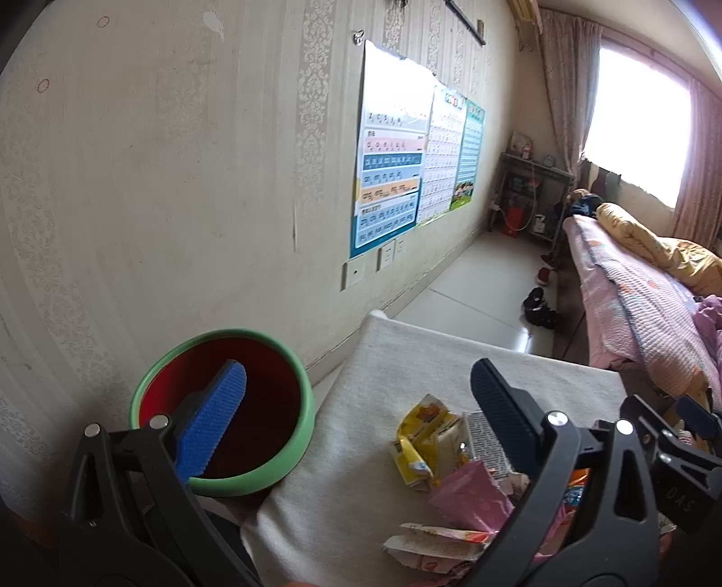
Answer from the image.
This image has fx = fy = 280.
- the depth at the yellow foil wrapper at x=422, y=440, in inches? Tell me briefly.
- Relative to the camera, the yellow foil wrapper at x=422, y=440 sits at a depth of 10.6in.
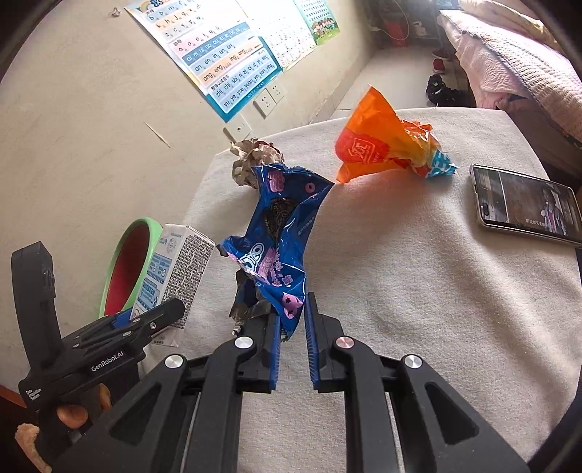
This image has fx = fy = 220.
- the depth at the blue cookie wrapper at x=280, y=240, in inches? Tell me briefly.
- Relative to the camera, the blue cookie wrapper at x=280, y=240 sits at a depth of 5.0in.
